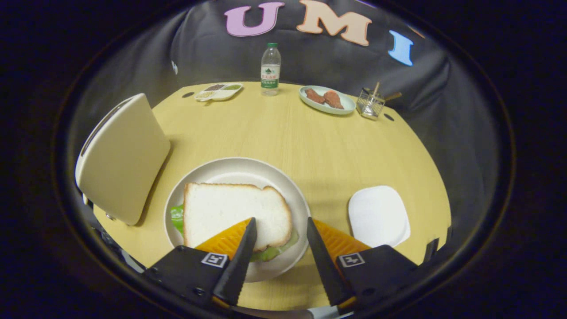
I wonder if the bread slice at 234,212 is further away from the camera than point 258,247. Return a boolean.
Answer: true
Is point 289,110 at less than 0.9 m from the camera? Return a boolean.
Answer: true
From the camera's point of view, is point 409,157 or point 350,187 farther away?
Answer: point 409,157
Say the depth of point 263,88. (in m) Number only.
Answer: 0.432
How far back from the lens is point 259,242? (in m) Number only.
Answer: 0.141
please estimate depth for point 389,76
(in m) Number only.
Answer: 0.487
